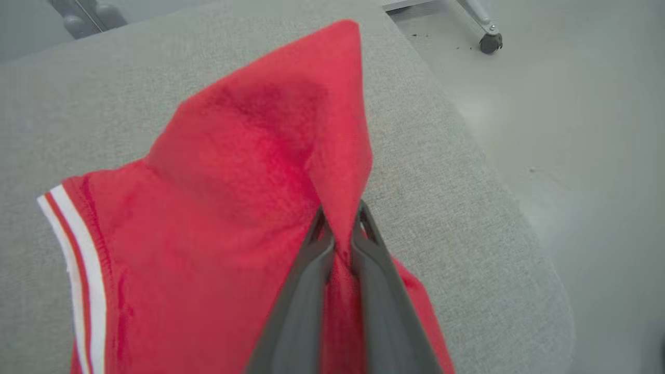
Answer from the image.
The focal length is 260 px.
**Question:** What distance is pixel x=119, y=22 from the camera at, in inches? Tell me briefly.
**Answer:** Pixel x=119, y=22 has a depth from the camera of 20.8 inches.

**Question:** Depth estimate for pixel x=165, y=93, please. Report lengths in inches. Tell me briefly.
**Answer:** The distance from the camera to pixel x=165, y=93 is 9.5 inches.

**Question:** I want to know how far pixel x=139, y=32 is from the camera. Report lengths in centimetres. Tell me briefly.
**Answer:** Looking through the camera, pixel x=139, y=32 is about 27.9 centimetres away.

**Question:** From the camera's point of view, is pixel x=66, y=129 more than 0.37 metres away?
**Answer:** nope

